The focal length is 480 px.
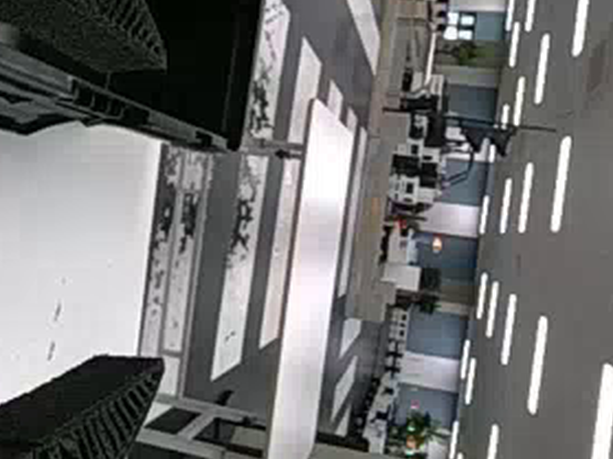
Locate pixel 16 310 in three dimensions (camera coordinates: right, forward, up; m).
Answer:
(-0.246, 0.428, -0.069)

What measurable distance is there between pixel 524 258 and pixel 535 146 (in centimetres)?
208.2

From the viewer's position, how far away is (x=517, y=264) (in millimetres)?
8305

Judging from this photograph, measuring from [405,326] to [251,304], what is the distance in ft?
34.66

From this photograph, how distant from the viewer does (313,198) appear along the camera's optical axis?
1.33m

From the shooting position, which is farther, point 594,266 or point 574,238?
point 574,238

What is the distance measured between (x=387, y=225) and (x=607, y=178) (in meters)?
5.08

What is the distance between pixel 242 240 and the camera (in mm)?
2843

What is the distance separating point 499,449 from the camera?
25.711ft

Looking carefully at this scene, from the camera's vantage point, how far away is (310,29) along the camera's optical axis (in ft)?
11.54

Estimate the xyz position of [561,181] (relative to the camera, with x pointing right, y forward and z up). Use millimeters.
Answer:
(3418, 6090, 649)

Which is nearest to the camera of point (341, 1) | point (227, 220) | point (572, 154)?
point (227, 220)

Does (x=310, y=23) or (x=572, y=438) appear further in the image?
(x=572, y=438)

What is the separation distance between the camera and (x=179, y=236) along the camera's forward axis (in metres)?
2.13

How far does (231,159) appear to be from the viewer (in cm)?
255.6

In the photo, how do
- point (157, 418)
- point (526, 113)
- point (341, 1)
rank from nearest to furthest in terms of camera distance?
point (157, 418), point (341, 1), point (526, 113)

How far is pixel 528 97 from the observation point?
9264 millimetres

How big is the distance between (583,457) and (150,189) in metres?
5.00

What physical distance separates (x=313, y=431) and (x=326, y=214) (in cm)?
83.2

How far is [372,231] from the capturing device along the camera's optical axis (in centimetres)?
756.3

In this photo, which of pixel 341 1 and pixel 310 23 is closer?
pixel 310 23

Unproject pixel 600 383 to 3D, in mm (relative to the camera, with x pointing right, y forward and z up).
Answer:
(2606, 4035, -1365)

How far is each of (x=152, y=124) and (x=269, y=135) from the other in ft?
8.96
